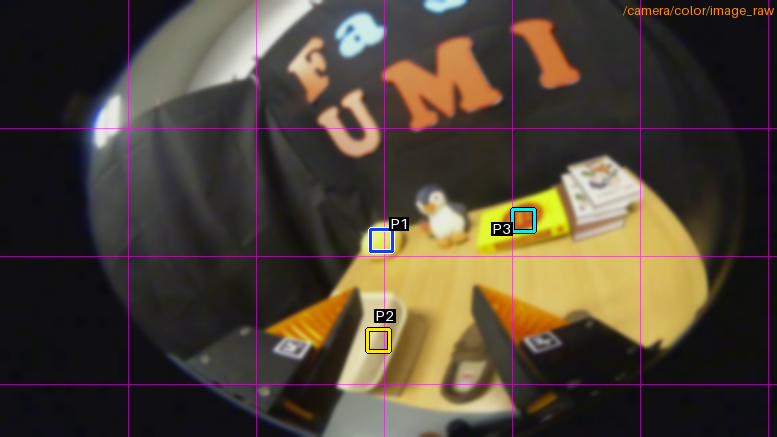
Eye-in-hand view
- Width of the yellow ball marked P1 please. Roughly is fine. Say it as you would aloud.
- Six inches.
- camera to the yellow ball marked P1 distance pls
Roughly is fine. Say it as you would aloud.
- Thirty-two inches.
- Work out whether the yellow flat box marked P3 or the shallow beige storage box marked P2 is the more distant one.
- The yellow flat box.
